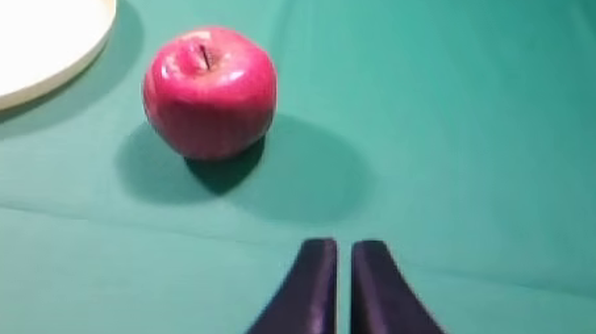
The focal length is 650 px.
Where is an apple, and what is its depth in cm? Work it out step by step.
Pixel: (211, 82)
Edges: (142, 93), (275, 93)
Span in pixels = 275 - 142 = 133 px
Real span: about 7.6 cm
Distance from the camera = focal length * real span / span in pixels = 650 * 7.6 / 133 = 37.1 cm
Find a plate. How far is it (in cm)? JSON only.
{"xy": [15, 21], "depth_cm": 49.7}
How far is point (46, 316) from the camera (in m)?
0.333
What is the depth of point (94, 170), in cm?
40.1
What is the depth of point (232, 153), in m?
0.388
